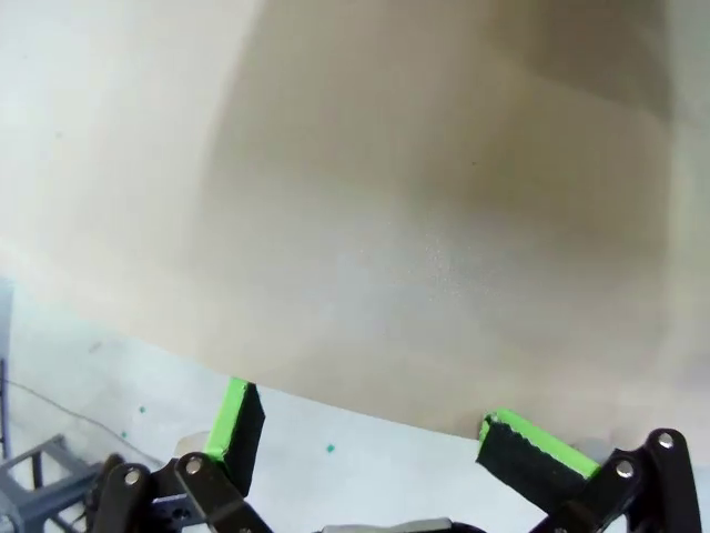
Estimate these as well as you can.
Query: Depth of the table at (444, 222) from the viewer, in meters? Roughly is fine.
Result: 0.13 meters.
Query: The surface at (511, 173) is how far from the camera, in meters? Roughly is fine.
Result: 0.13 meters.
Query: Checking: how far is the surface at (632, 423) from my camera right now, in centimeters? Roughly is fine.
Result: 12 centimeters.
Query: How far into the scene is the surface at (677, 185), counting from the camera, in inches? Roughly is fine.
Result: 5 inches.
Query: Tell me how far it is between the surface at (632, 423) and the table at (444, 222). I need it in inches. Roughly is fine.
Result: 4 inches.
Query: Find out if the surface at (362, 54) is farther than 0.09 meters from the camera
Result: Yes.
